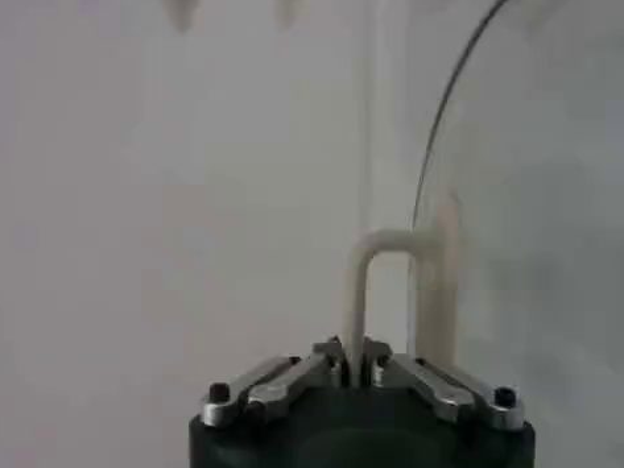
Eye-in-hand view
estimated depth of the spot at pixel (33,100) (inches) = 21
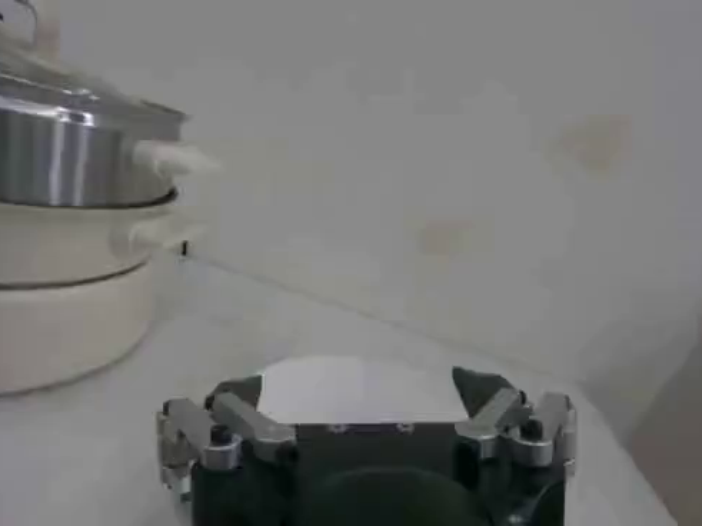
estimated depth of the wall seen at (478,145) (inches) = 24
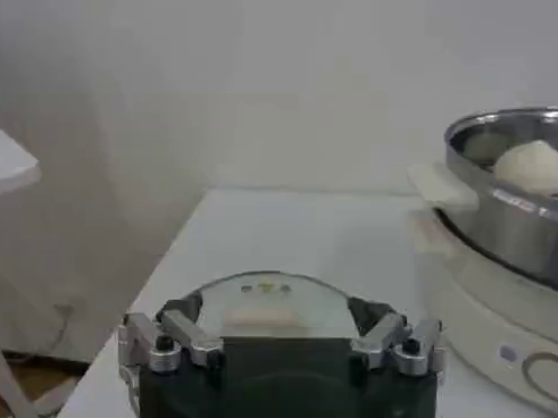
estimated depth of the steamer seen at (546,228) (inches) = 11
